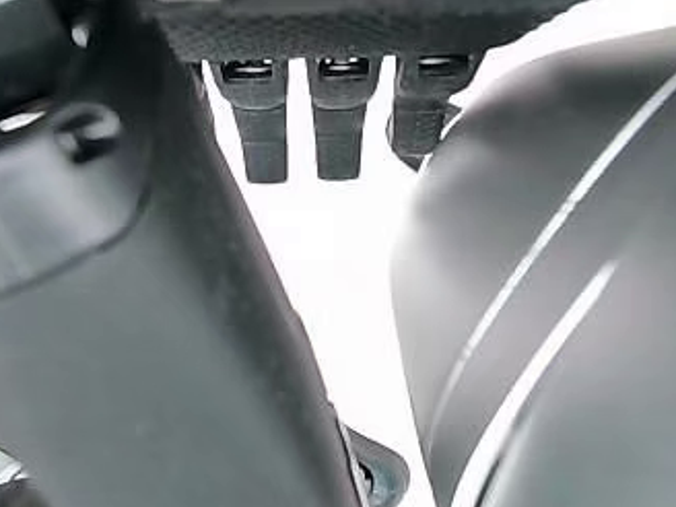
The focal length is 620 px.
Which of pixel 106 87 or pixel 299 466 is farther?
pixel 299 466

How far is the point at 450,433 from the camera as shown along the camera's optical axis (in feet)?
0.320

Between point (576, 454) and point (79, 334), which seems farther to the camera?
point (576, 454)

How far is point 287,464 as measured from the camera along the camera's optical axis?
0.075 metres

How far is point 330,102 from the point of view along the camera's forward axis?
0.167 meters

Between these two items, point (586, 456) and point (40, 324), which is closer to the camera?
point (40, 324)

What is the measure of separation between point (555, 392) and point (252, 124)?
0.356ft

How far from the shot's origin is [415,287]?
0.118 m

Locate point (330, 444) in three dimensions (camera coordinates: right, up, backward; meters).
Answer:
(-0.001, -0.025, -0.082)

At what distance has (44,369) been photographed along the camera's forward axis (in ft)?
0.191

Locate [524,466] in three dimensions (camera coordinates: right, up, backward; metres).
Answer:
(0.025, -0.029, -0.087)

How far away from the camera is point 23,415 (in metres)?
0.061

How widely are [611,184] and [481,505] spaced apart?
4.8cm

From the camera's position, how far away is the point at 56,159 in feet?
0.165

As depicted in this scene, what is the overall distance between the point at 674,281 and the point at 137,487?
6.7cm

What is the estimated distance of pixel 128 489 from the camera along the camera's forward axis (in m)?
0.068

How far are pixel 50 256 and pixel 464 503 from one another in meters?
0.070

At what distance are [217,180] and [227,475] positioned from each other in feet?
0.113

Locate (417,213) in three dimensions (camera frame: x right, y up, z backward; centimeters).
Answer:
(1.5, 0.8, -12.1)

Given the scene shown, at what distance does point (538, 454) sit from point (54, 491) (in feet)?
0.202

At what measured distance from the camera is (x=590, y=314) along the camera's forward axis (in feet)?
0.282
